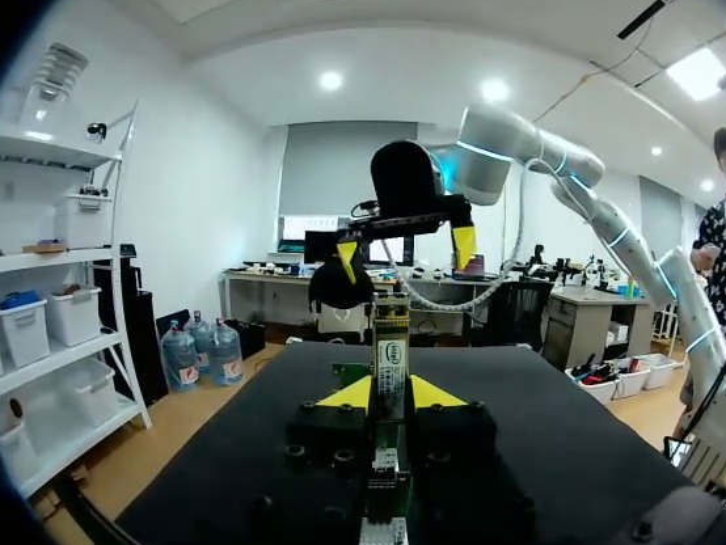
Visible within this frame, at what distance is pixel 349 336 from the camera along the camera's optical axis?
1414 mm

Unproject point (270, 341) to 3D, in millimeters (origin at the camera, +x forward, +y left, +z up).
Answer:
(2786, 1001, -729)

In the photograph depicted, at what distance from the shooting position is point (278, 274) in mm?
2598

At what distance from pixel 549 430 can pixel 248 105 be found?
11.250ft

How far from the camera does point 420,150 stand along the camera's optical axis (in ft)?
0.900

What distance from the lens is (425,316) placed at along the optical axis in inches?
115.32

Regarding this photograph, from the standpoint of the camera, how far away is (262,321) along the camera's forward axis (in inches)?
134.11

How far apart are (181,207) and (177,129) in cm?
69.9

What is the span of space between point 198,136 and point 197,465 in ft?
8.784

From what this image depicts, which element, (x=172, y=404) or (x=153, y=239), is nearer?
(x=172, y=404)

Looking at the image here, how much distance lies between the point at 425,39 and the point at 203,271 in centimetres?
270.0

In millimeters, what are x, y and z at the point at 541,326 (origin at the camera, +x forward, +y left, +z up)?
(1872, -1443, -447)

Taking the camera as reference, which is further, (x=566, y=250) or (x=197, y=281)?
(x=566, y=250)

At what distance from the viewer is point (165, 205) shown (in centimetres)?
179.0

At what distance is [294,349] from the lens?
69.4 centimetres

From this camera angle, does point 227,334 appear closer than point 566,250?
Yes

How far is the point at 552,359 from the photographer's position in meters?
1.698
